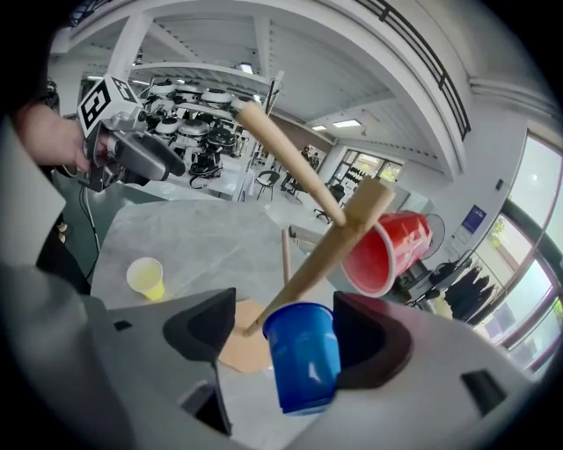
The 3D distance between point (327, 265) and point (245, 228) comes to 0.47 m.
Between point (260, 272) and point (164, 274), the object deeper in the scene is point (260, 272).
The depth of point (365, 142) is 3.78 m.
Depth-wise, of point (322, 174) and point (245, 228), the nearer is point (245, 228).
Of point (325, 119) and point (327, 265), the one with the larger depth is point (325, 119).
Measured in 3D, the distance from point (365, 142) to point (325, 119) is 1.66 m.
